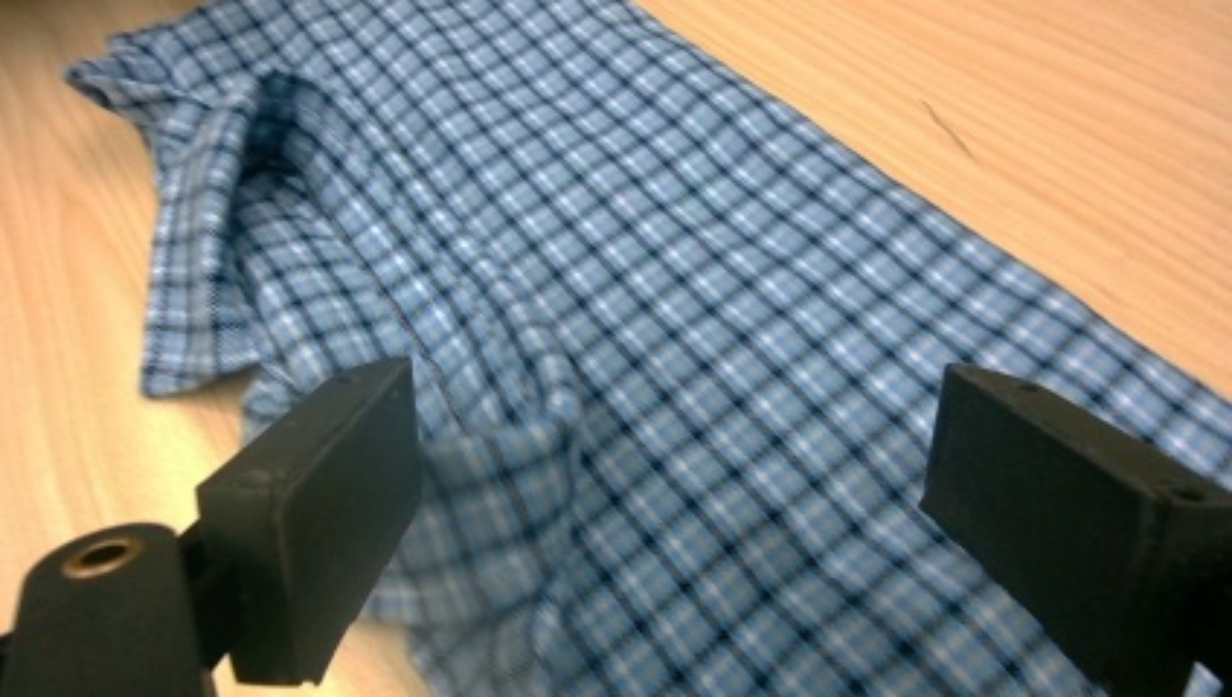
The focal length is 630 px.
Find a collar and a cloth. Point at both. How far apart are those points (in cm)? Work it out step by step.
Collar: at (219, 219), depth ≈ 14.0 cm
Cloth: at (681, 335), depth ≈ 14.6 cm
Gap in the image plane ≈ 10.7 cm
Depth gap = 14.6 − 14.0 = 0.6 cm
Straight-line distance = √(gap in the image plane² + depth gap²) = √(10.7² + 0.6²) = 10.7 cm
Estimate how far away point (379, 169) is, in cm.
16.1
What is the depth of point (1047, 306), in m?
0.138
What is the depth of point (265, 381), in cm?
13.9
